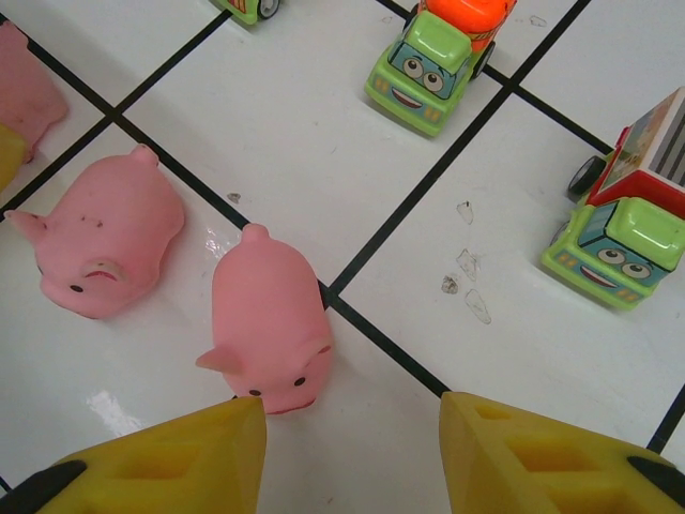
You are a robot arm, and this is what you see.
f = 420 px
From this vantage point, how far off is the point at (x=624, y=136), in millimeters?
roughly 127 millimeters
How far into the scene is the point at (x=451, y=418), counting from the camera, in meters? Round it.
roughly 0.08 meters
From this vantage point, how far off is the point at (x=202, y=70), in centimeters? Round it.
roughly 15 centimeters
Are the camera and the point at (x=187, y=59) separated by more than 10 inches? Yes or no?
no
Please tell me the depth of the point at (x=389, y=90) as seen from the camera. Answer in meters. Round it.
roughly 0.14 meters
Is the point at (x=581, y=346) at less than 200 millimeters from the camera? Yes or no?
yes
